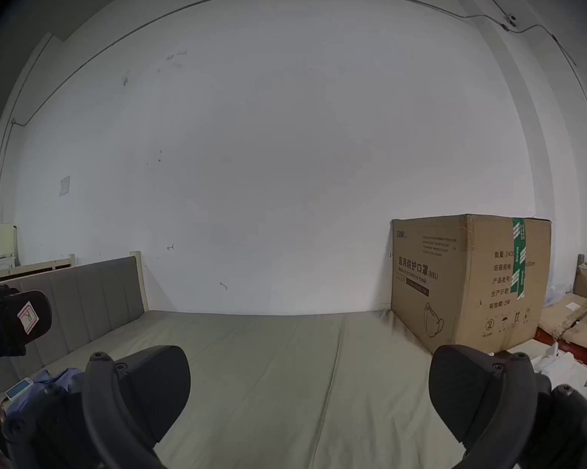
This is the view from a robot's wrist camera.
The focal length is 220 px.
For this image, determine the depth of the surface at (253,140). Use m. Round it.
1.10
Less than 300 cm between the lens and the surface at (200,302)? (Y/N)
Y
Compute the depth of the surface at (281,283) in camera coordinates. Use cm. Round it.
111
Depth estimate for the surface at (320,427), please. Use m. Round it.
0.36
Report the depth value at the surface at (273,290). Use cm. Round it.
112
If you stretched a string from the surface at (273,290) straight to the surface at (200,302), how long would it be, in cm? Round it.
45
